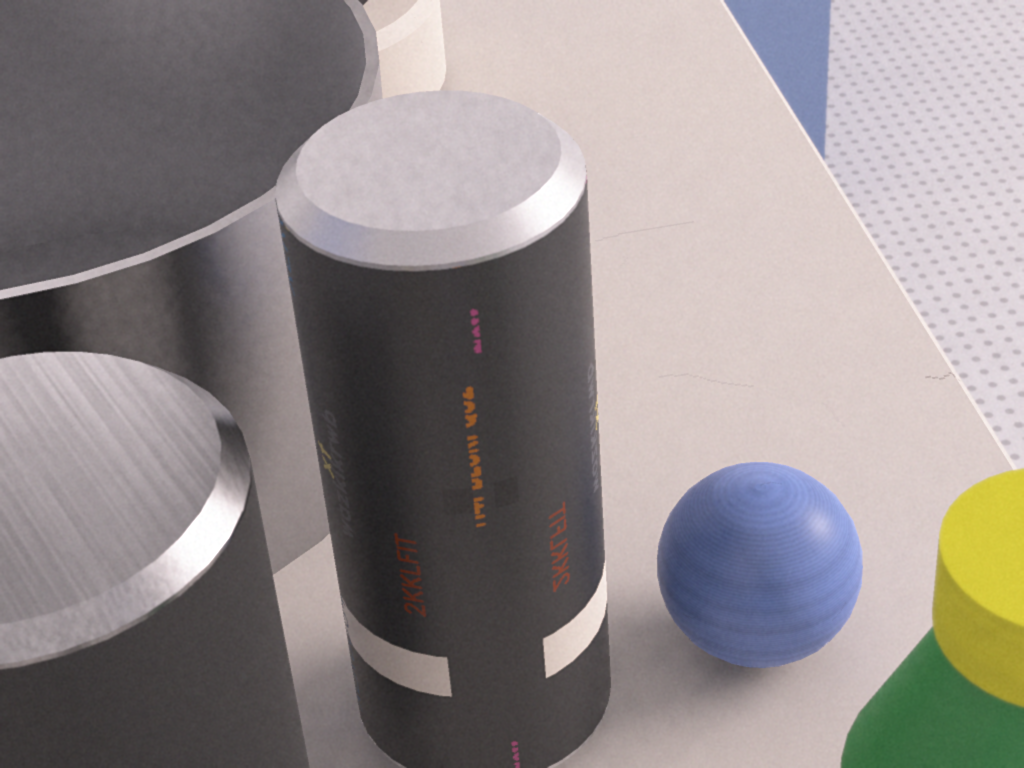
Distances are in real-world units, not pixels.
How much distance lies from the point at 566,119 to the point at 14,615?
0.348m

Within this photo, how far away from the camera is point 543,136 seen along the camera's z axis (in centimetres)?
33.3

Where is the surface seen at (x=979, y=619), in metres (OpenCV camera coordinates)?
(0.055, 0.028, 0.230)

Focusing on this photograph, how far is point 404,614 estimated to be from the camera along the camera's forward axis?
0.363 metres

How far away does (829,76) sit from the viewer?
2.422m

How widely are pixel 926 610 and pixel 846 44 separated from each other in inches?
84.25

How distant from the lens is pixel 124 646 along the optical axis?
0.288 meters

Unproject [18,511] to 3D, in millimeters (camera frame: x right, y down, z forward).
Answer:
(-76, 20, 301)

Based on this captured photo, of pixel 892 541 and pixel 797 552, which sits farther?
pixel 892 541

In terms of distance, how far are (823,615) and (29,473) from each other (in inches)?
6.52

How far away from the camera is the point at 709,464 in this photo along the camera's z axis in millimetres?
468

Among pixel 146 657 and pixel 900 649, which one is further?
pixel 900 649

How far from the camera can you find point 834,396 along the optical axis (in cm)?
48.5

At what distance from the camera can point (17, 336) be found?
1.247 ft

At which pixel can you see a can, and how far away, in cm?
(456, 421), 33.1 cm

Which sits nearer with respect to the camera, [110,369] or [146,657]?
[146,657]

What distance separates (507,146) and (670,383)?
172 millimetres

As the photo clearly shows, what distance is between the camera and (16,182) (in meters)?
0.543
